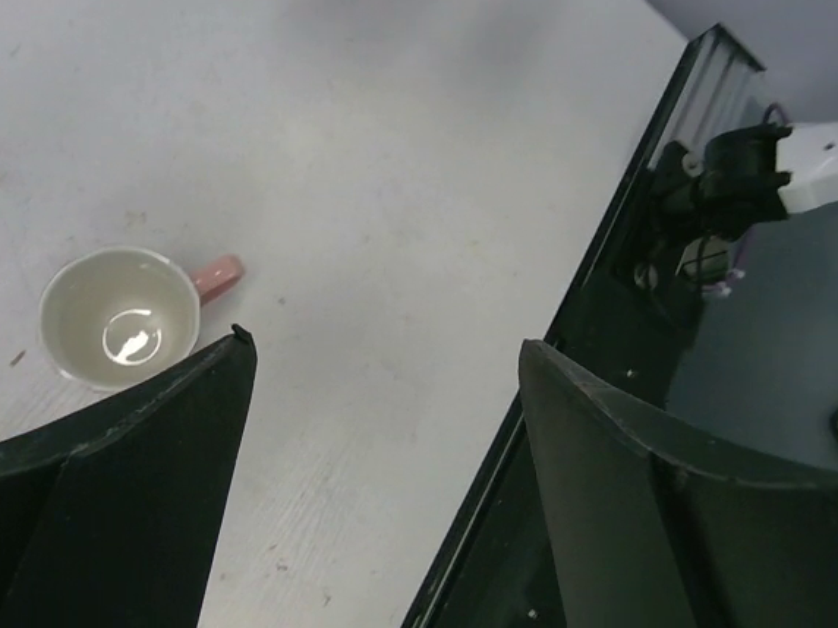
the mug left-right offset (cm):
left: 19
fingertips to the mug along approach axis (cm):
15
